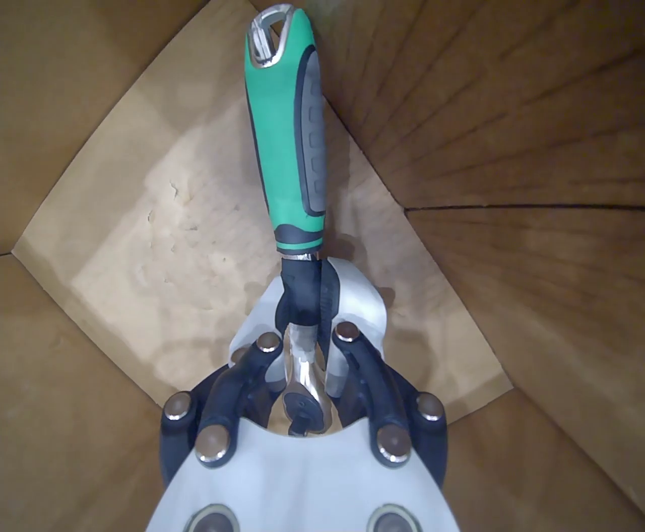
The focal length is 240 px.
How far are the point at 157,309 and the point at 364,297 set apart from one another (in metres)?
0.143

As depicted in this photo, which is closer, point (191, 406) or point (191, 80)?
point (191, 406)

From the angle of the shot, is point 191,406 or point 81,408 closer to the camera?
point 191,406

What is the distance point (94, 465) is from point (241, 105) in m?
0.243

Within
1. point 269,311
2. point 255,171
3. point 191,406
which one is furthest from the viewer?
point 255,171

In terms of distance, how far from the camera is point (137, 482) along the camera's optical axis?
0.153 meters

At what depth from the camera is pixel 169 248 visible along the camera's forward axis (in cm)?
15.2

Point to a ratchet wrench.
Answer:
(286,126)

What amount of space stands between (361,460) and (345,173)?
5.14 inches

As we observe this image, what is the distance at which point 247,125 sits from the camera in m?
0.137

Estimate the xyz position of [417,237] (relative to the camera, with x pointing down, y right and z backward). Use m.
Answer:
(-0.014, 0.061, -0.148)

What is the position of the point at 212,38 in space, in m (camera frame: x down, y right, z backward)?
(-0.124, -0.059, -0.127)

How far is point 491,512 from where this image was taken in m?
0.123

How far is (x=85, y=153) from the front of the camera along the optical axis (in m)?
0.140

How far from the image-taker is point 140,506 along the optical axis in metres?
0.145

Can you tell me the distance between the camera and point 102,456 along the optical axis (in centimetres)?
14.8

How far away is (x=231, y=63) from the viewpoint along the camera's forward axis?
0.130m

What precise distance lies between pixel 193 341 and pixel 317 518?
0.143m
